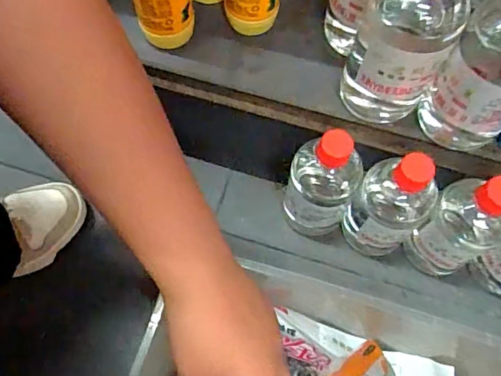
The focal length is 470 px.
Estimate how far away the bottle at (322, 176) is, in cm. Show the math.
Edges: (346, 131), (296, 232)
True size ≈ 11.7 cm
Size in the image = sqrt((346 - 296)^2 + (232 - 131)^2) = 113 px
Depth = focal length * true size / size in the image = 470 * 11.7 / 113 = 48.7 cm
